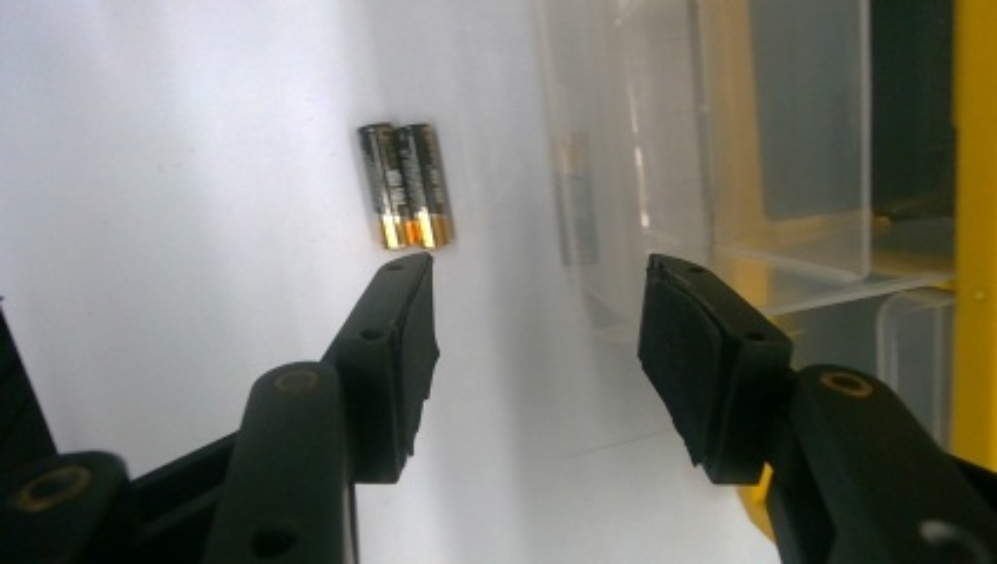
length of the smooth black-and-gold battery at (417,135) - 0.05 meters
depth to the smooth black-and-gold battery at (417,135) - 0.20 meters
